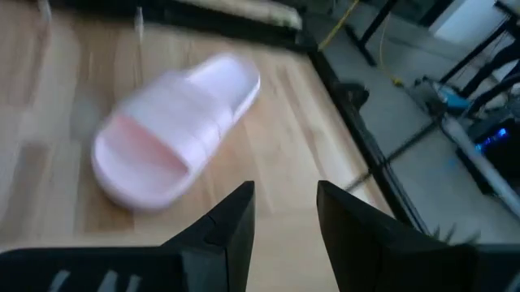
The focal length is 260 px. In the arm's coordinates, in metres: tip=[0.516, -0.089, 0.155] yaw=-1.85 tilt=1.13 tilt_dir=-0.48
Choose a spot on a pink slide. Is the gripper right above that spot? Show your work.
Pink slide: at (163, 130)
Where the gripper would land: (205, 285)
Error right in the image ≈ -0.066 m
Error up in the image ≈ 0.108 m
Image right, in the arm's axes = (cos(yaw), sin(yaw)) = (cos(-1.85), sin(-1.85)) = (-0.276, -0.961)
Image up, in the arm's axes = (-sin(yaw), cos(yaw)) = (0.961, -0.276)
Move = error right * image right + error up * image up = -0.066 * (-0.276, -0.961) + 0.108 * (0.961, -0.276) = (0.122, 0.034) m
New position = tip + move = (0.516, -0.089) + (0.122, 0.034) = (0.638, -0.055) m
Length of the move = sqrt(0.122^2 + 0.034^2) = 0.127 m
Lined up (within 0.02 m)? 0.127 >= 0.02, so no
